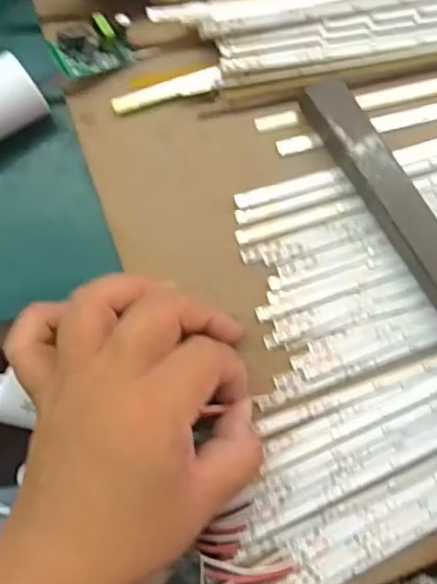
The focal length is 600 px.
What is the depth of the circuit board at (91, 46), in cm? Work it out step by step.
Edge pixels: (51, 51), (130, 20)
Real size ≈ 4.0 cm
Size in the image = √((130 − 51)² + (51 − 20)²) = 85 px
Distance from the camera = focal length × real size / size in the image = 600 × 4.0 / 85 = 28.2 cm
